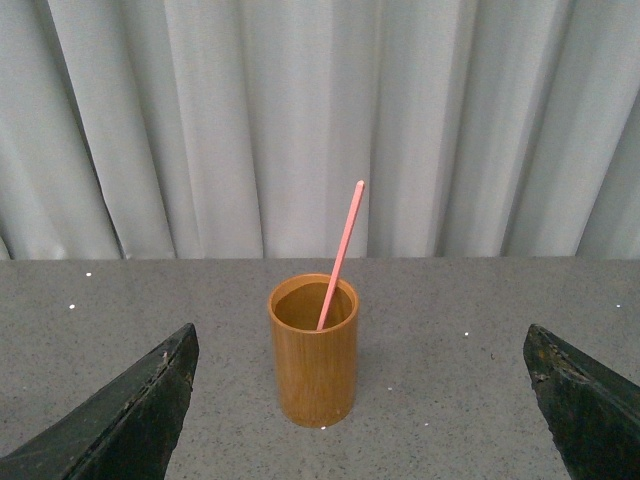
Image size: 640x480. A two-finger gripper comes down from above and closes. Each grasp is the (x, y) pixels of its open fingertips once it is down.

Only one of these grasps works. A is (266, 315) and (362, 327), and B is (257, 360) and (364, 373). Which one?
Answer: A

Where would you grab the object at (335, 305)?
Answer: [[264, 296], [362, 295]]

